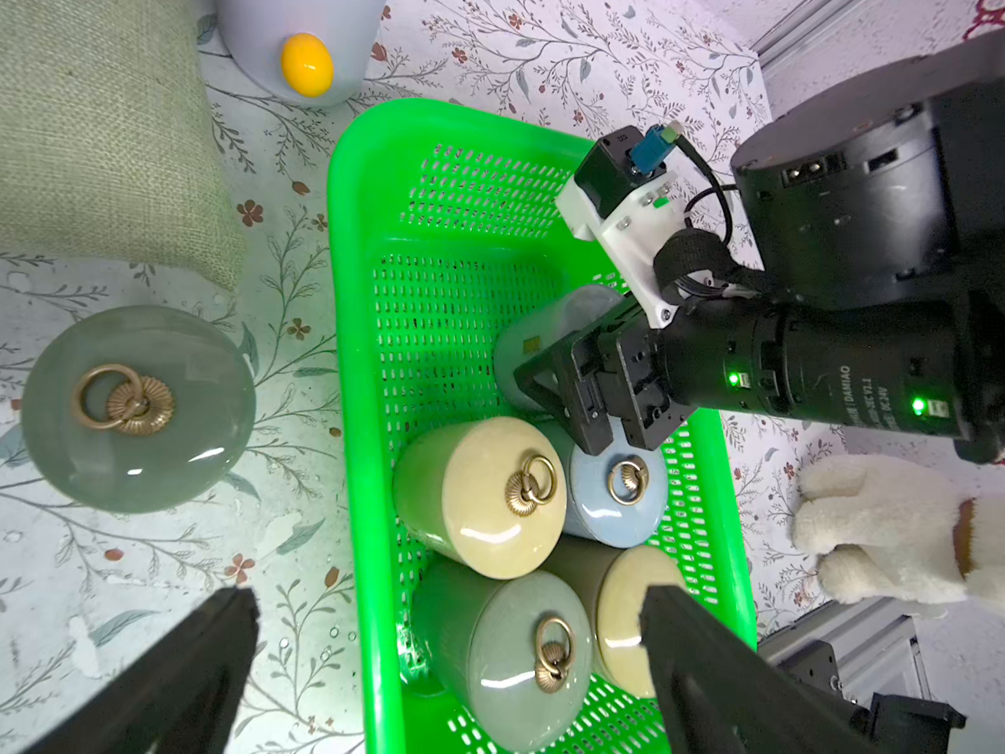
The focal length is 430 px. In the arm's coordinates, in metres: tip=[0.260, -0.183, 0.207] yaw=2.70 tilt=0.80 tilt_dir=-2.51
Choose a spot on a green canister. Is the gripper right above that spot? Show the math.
Green canister: pixel (505, 635)
Going straight down, the gripper lands at: (359, 539)
Error right in the image ≈ 0.075 m
Error up in the image ≈ -0.050 m
Image right, in the arm's axes = (cos(yaw), sin(yaw)) = (cos(2.70), sin(2.70)) = (-0.904, 0.427)
Image up, in the arm's axes = (-sin(yaw), cos(yaw)) = (-0.427, -0.904)
Move = error right × image right + error up × image up = 0.075 × (-0.904, 0.427) + (-0.050) × (-0.427, -0.904) = (-0.046, 0.077) m
New position = tip + move = (0.260, -0.183) + (-0.046, 0.077) = (0.214, -0.106) m
Distance to move = √((-0.046)² + 0.077²) = 0.090 m
Lined up (within 0.02 m)? 0.090 ≥ 0.02, so no
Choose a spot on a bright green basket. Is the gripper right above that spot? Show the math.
Bright green basket: pixel (458, 250)
Going straight down, the gripper lands at: (359, 539)
Error right in the image ≈ 0.092 m
Error up in the image ≈ 0.185 m
Image right, in the arm's axes = (cos(yaw), sin(yaw)) = (cos(2.70), sin(2.70)) = (-0.904, 0.427)
Image up, in the arm's axes = (-sin(yaw), cos(yaw)) = (-0.427, -0.904)
Move = error right × image right + error up × image up = 0.092 × (-0.904, 0.427) + 0.185 × (-0.427, -0.904) = (-0.162, -0.128) m
New position = tip + move = (0.260, -0.183) + (-0.162, -0.128) = (0.098, -0.311) m
Distance to move = √((-0.162)² + (-0.128)²) = 0.206 m
Lined up (within 0.02 m)? 0.206 ≥ 0.02, so no
